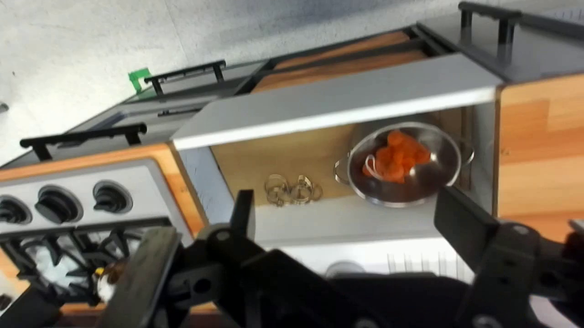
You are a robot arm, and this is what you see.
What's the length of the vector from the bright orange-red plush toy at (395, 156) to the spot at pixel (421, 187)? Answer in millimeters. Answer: Around 46 mm
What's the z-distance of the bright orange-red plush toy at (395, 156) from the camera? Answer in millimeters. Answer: Around 385 mm
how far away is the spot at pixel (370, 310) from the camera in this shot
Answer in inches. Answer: Around 2.9 in
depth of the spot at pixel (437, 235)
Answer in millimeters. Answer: Around 363 mm
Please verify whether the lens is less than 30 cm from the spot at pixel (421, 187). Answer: No
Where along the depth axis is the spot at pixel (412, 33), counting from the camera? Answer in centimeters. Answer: Around 65.0 cm
